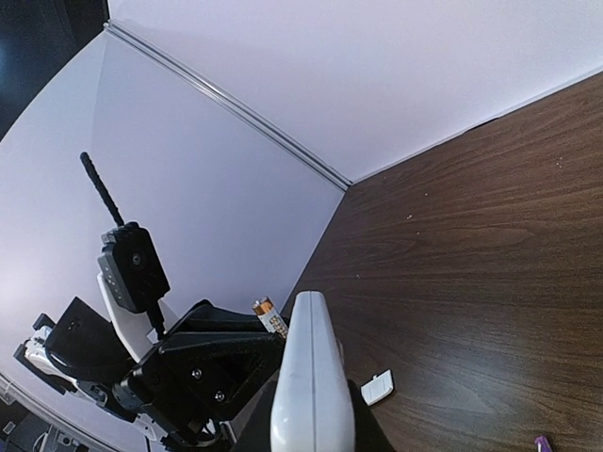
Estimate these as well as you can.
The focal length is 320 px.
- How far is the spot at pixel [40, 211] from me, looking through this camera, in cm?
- 63.0 centimetres
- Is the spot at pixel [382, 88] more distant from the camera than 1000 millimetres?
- no
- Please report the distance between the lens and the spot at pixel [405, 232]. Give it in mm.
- 519 millimetres
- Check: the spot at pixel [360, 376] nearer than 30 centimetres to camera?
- no
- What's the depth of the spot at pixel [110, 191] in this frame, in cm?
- 71.7 centimetres
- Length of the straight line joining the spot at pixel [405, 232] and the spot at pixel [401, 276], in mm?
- 92 millimetres
